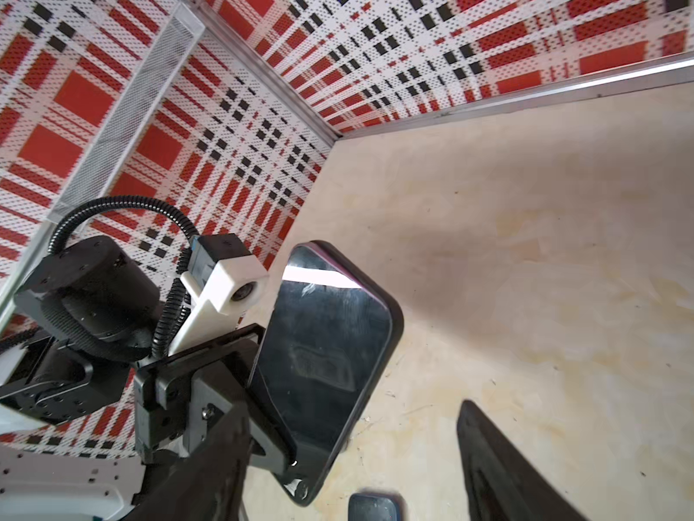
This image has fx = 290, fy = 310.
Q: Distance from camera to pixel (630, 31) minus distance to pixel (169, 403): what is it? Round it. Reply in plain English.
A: 14 centimetres more distance.
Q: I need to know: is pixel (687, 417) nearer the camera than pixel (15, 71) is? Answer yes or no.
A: Yes.
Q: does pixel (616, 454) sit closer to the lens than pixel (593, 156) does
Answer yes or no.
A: Yes.
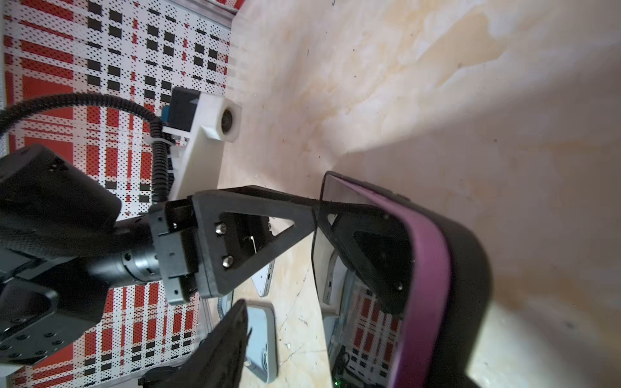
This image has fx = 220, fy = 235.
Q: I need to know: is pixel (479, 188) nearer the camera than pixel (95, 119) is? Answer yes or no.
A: Yes.
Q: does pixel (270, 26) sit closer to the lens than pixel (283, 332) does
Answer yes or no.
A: No.
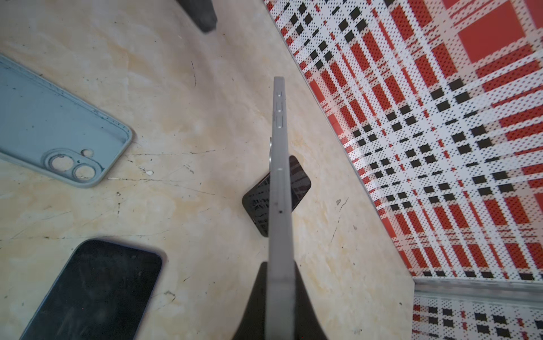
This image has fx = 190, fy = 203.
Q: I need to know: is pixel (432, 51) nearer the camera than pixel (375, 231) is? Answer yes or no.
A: Yes.
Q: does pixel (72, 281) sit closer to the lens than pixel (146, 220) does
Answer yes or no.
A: Yes.
